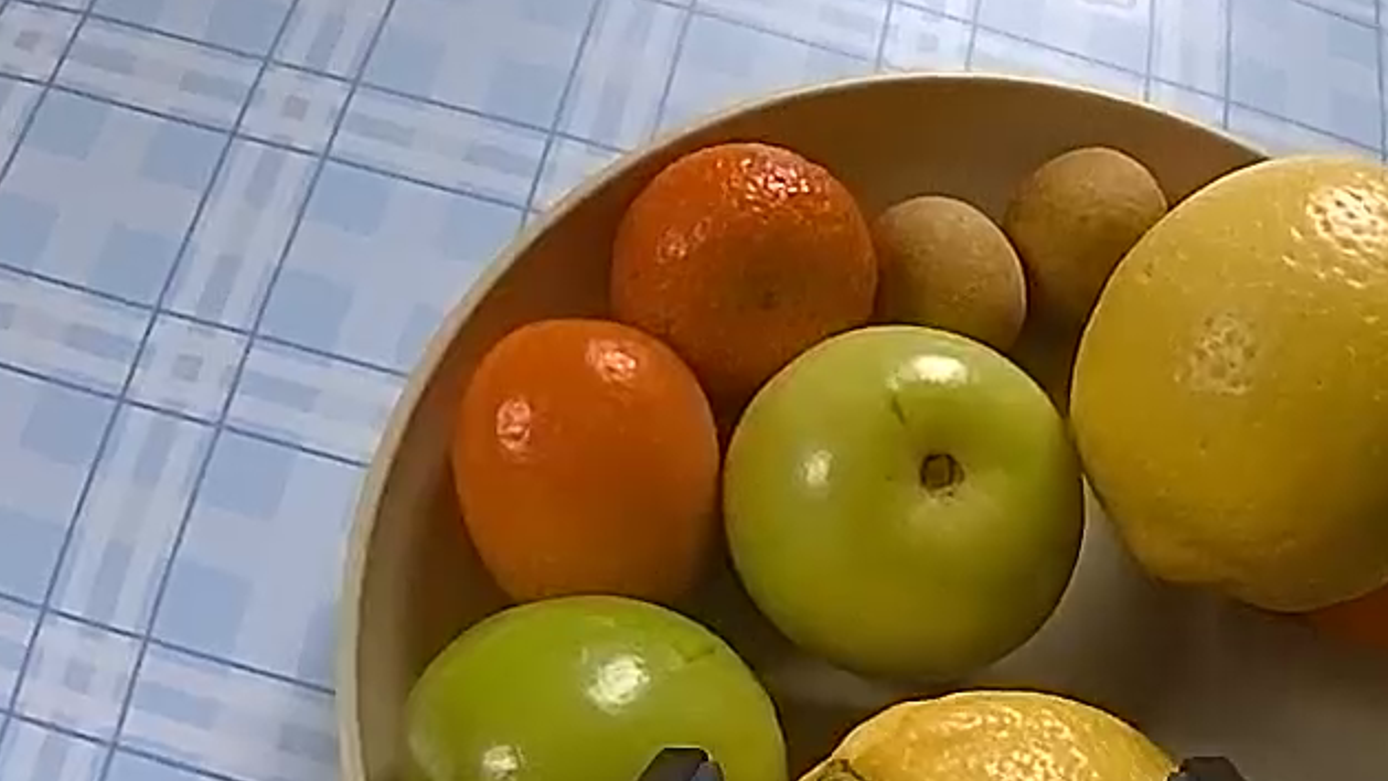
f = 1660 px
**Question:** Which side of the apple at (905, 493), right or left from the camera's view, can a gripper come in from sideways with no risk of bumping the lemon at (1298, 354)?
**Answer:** left

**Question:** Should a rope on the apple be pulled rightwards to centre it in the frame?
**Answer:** no

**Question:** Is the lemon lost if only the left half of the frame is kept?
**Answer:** yes

